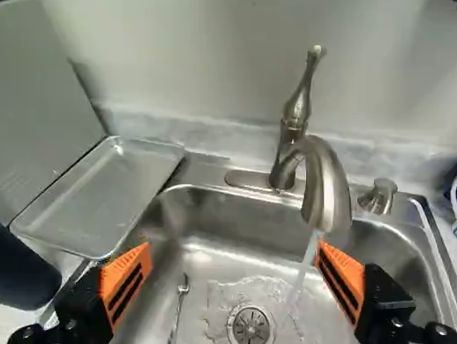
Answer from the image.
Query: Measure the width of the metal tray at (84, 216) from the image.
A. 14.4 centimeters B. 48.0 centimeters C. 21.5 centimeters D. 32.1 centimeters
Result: D.
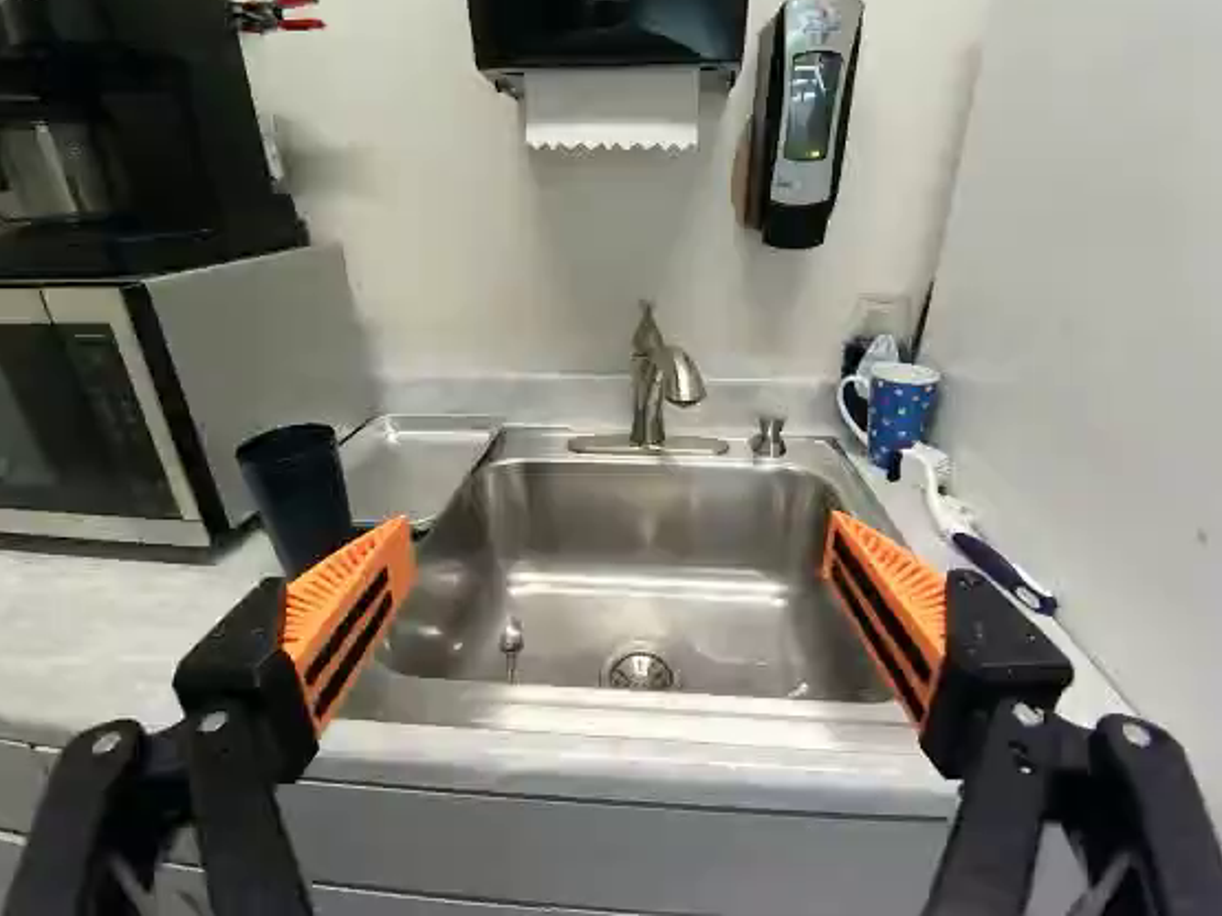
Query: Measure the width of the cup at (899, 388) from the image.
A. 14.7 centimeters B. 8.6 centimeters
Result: A.
